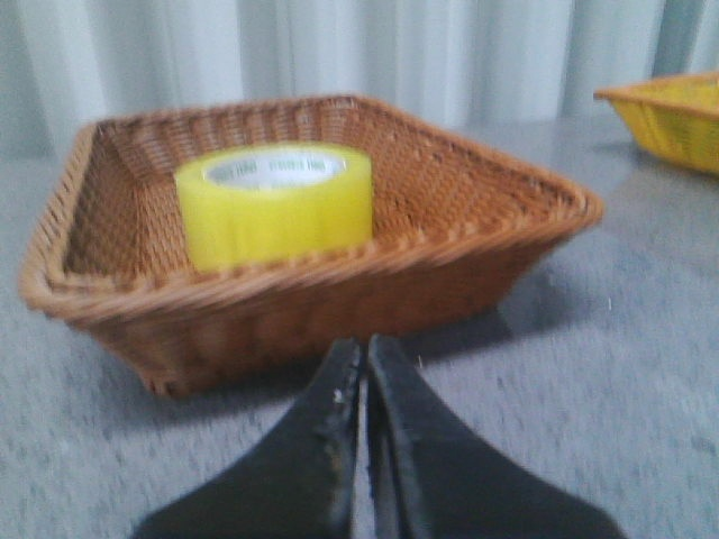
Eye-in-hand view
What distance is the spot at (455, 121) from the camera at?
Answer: Maybe 691 millimeters.
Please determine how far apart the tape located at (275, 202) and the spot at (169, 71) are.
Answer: My estimate is 438 millimeters.
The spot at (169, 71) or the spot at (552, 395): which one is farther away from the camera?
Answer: The spot at (169, 71) is deeper.
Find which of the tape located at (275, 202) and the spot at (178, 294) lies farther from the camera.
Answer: The tape located at (275, 202) lies farther out.
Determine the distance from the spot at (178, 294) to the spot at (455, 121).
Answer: My estimate is 570 millimeters.
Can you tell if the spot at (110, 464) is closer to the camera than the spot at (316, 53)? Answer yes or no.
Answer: Yes
